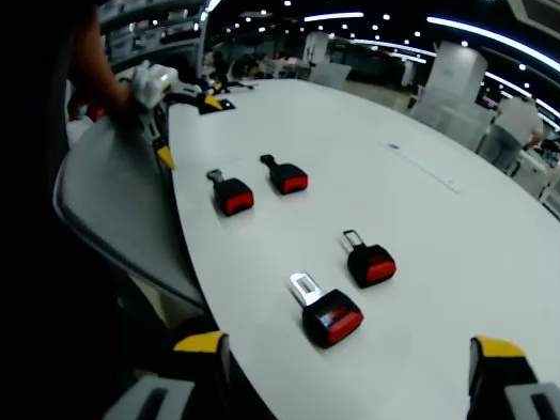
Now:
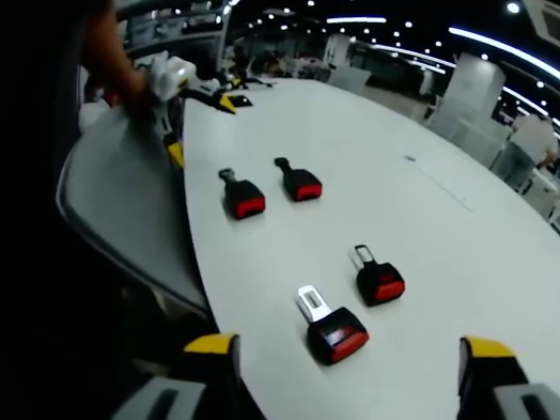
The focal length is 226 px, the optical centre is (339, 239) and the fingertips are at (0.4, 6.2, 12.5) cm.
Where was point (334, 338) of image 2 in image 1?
[329, 319]
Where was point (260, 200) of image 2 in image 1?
[248, 195]
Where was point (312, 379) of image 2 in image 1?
[310, 363]
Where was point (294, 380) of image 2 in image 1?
[293, 366]
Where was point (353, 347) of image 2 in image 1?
[348, 328]
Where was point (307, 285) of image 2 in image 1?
[298, 272]
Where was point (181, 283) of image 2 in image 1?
[176, 279]
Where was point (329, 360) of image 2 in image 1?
[326, 342]
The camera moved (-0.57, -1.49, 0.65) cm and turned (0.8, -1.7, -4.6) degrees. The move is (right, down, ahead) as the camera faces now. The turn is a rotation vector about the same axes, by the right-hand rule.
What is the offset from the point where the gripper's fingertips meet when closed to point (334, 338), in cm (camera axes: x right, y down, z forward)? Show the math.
In image 1: (329, 319)
Lens distortion: too large to triangulate
Depth: about 19.5 cm
Right of the camera: about -0.4 cm
Down from the camera: about 9.2 cm
From the fingertips = (right, down, depth) - fingertips = (-0.4, 9.2, 19.5) - (0.4, 6.2, 12.5) = (-0.8, 3.0, 7.0) cm
Would closing now pinch that exact spot? no
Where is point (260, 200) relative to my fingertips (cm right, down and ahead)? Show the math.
In image 1: (248, 195)
Lens distortion: small
With the camera's turn undone = (248, 195) rotated by (-0.8, 1.7, 4.6) degrees = (260, 192)
Shift in y = 192 - 200 = -8 px, too small to triangulate
Depth: about 30.7 cm
Right of the camera: about -11.4 cm
Down from the camera: about -5.7 cm
From the fingertips = (right, down, depth) - fingertips = (-11.4, -5.7, 30.7) - (0.4, 6.2, 12.5) = (-11.8, -11.9, 18.2) cm
Would closing now pinch that exact spot? no
